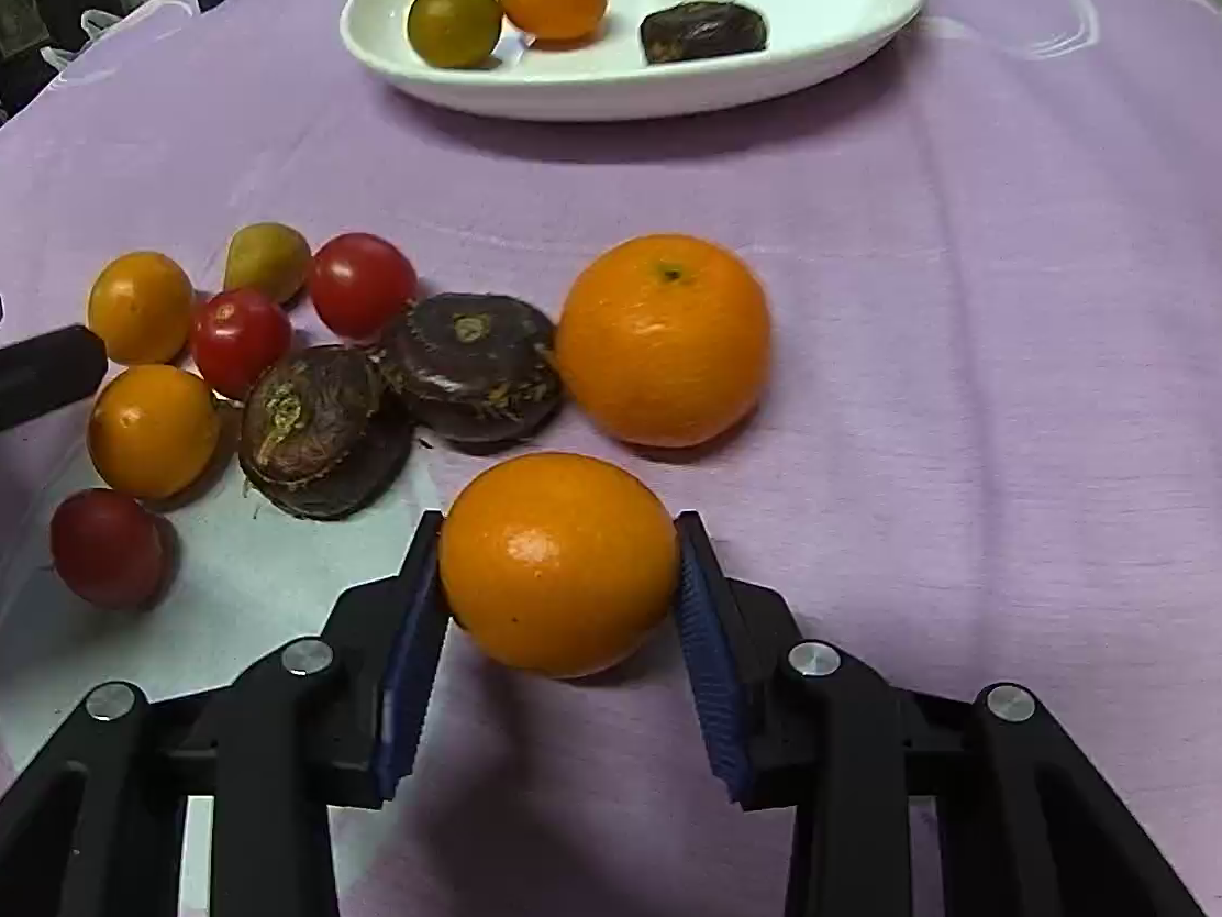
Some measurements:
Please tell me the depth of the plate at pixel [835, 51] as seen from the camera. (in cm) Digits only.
18.0
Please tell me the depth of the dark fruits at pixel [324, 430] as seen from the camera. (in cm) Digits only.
14.1
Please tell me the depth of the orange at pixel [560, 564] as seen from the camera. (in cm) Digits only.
9.6
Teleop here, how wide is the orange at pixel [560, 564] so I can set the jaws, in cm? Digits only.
3.8
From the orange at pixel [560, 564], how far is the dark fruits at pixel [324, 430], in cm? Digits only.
7.0
